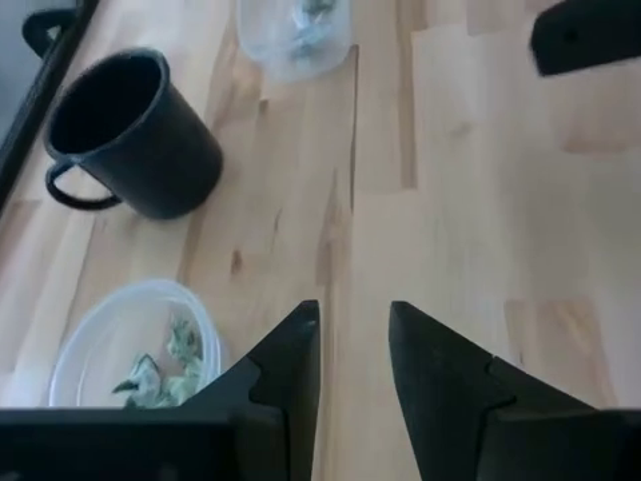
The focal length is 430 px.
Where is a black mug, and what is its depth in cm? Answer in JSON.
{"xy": [139, 131], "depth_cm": 27.2}
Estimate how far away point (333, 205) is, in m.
0.303
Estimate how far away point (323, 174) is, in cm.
31.9
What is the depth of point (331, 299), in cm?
27.1
